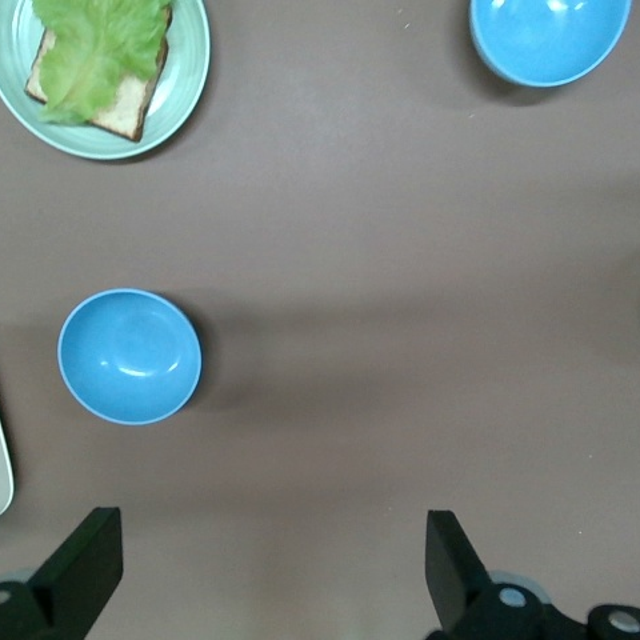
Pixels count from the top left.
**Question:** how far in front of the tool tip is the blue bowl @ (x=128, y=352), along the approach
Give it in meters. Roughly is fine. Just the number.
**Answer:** 0.37

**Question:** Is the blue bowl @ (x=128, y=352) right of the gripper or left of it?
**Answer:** left

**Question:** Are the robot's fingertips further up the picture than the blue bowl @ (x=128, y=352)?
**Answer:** no

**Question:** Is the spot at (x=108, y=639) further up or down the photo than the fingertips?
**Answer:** down

